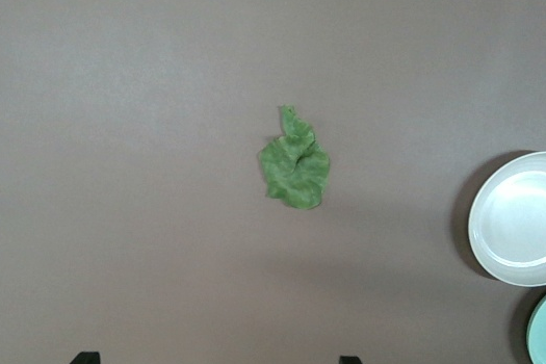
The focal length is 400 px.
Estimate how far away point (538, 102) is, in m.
0.56
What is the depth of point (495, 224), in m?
0.59
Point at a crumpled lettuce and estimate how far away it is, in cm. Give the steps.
Location: (294, 164)
Edges: (280, 199), (312, 131)
Apparent size = sqrt((312 - 280)^2 + (199 - 131)^2) = 75 px
True size: about 10.8 cm
Depth = focal length * true size / apparent size = 400 * 10.8 / 75 = 57.6 cm
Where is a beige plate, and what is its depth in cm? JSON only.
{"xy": [525, 218], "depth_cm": 58.6}
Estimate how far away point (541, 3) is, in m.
0.54
